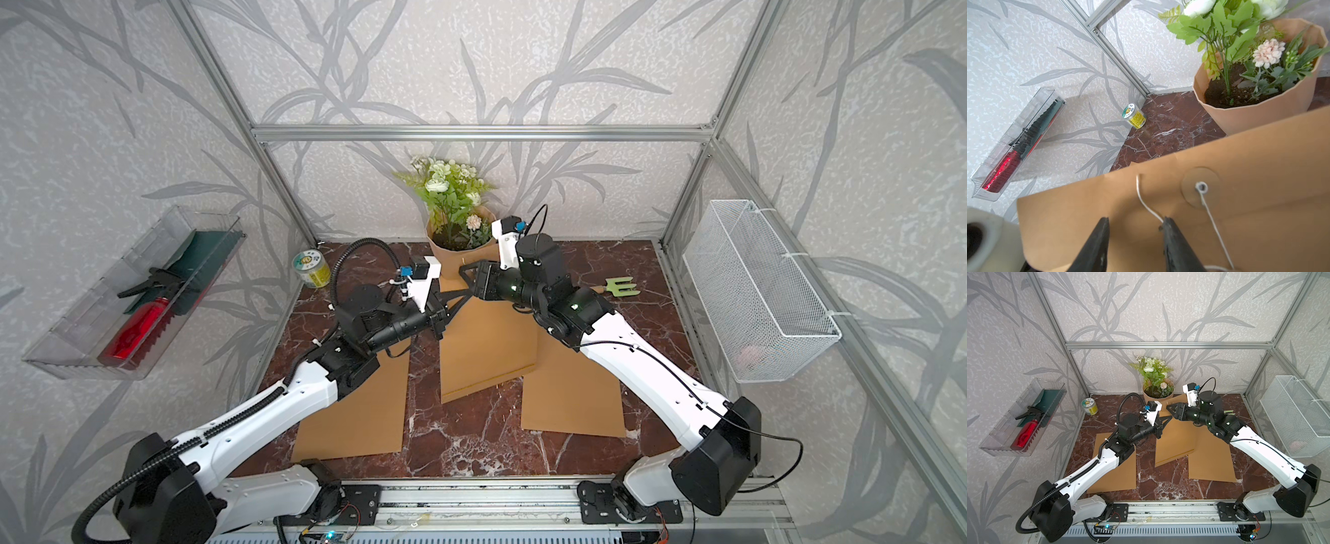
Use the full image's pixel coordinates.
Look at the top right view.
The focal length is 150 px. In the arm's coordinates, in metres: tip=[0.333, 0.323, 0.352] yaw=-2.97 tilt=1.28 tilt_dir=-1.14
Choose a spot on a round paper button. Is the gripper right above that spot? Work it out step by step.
Round paper button: pixel (1201, 187)
Where the gripper would land: (1143, 227)
Error right in the image ≈ 0.041 m
Error up in the image ≈ 0.016 m
Image right, in the arm's axes = (cos(yaw), sin(yaw)) = (cos(-2.97), sin(-2.97)) = (-0.985, -0.171)
Image up, in the arm's axes = (-sin(yaw), cos(yaw)) = (0.171, -0.985)
Move = error right × image right + error up × image up = 0.041 × (-0.985, -0.171) + 0.016 × (0.171, -0.985) = (-0.038, -0.023) m
Target = tip + move = (0.333, 0.323) + (-0.038, -0.023) = (0.295, 0.300) m
Distance to move = √((-0.038)² + (-0.023)²) = 0.044 m
Lined up (within 0.02 m)? 0.044 ≥ 0.02, so no
